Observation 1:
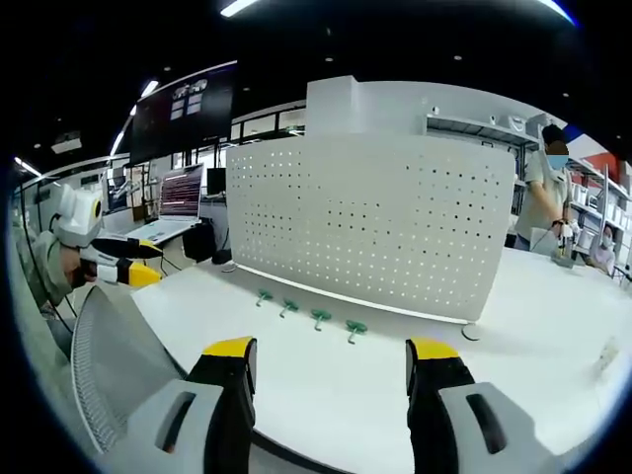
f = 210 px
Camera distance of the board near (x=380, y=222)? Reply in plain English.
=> The camera's distance to the board near (x=380, y=222) comes out to 40 cm.
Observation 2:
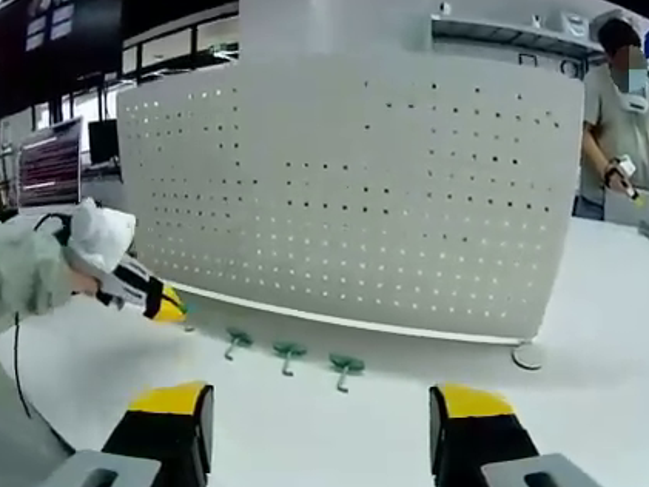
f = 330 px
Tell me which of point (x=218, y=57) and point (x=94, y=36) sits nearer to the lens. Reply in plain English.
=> Checking point (x=218, y=57) against point (x=94, y=36), the one with less depth is point (x=94, y=36).
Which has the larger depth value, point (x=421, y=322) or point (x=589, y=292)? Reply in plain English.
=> When point (x=421, y=322) and point (x=589, y=292) are compared by camera distance, the farther is point (x=589, y=292).
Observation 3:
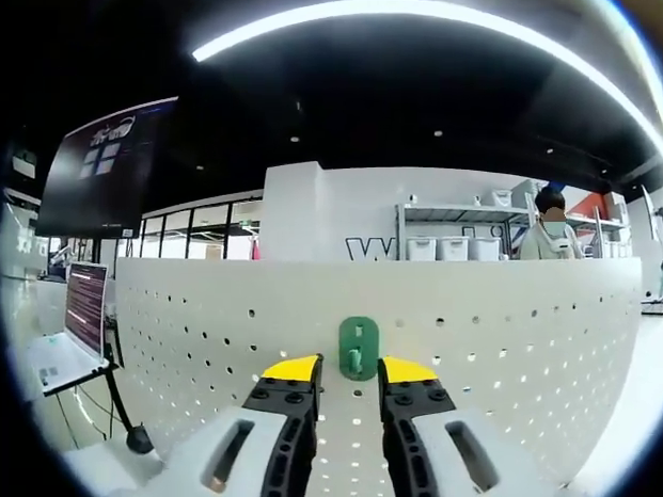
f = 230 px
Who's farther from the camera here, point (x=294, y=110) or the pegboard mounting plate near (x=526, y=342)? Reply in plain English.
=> Comparing the pegboard mounting plate near (x=526, y=342) and point (x=294, y=110), the more distant object is point (x=294, y=110).
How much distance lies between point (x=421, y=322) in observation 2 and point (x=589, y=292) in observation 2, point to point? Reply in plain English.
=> Measured in 3D, the distance from point (x=421, y=322) in observation 2 to point (x=589, y=292) in observation 2 is 42 cm.
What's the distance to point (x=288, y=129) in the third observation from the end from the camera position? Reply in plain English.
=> The range from the camera to point (x=288, y=129) in the third observation from the end is 366 cm.
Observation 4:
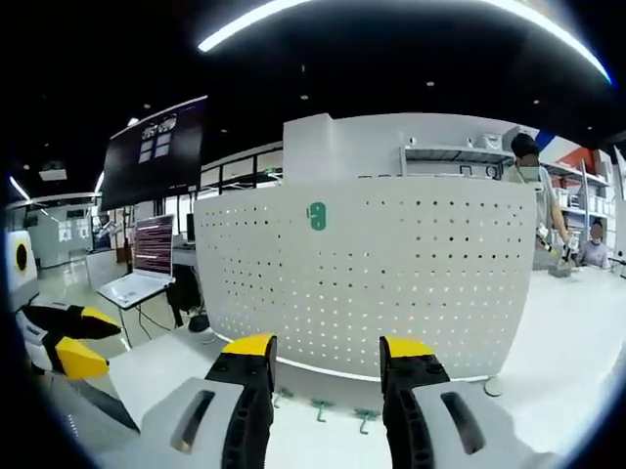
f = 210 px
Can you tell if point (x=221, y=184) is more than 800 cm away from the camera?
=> no
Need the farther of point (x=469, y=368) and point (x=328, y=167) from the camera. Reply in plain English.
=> Between point (x=469, y=368) and point (x=328, y=167), the object deeper in the scene is point (x=328, y=167).
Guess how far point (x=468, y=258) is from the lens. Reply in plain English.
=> The camera's distance to point (x=468, y=258) comes out to 25 cm.
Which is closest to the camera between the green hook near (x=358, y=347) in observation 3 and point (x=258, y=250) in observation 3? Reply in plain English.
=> Comparing the green hook near (x=358, y=347) in observation 3 and point (x=258, y=250) in observation 3, the smaller distance from the camera belongs to the green hook near (x=358, y=347) in observation 3.
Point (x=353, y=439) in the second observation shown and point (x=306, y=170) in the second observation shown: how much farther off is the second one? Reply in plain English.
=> Seen from the camera, point (x=306, y=170) in the second observation shown lies further off than point (x=353, y=439) in the second observation shown by about 12 cm.
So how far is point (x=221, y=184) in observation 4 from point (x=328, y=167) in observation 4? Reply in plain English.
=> The direct distance between point (x=221, y=184) in observation 4 and point (x=328, y=167) in observation 4 works out to 294 cm.
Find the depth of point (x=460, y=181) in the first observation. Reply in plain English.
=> From where the picture was taken, point (x=460, y=181) in the first observation is about 31 cm away.
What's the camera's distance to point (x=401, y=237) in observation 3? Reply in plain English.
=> From the lens, point (x=401, y=237) in observation 3 is about 195 cm away.
